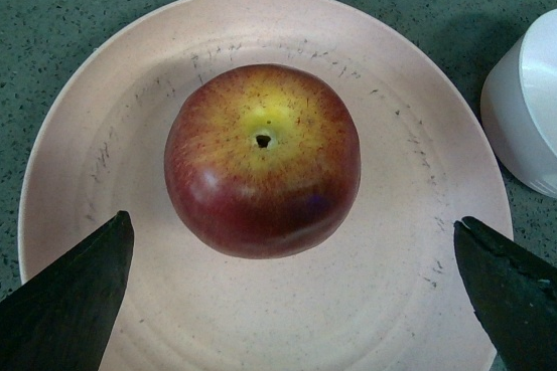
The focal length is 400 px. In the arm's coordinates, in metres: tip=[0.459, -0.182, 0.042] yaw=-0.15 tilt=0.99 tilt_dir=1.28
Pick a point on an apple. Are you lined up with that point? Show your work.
Apple: at (262, 160)
Going straight down, the gripper lands at: (254, 255)
Error right in the image ~ -0.003 m
Error up in the image ~ 0.027 m
Image right, in the arm's axes = (cos(yaw), sin(yaw)) = (cos(-0.15), sin(-0.15)) = (0.989, -0.149)
Image up, in the arm's axes = (-sin(yaw), cos(yaw)) = (0.149, 0.989)
Move = error right * image right + error up * image up = -0.003 * (0.989, -0.149) + 0.027 * (0.149, 0.989) = (0.001, 0.027) m
New position = tip + move = (0.459, -0.182) + (0.001, 0.027) = (0.460, -0.155) m
Distance to move = sqrt(0.001**2 + 0.027**2) = 0.027 m
Lined up (within 0.02 m)? 0.027 >= 0.02, so no
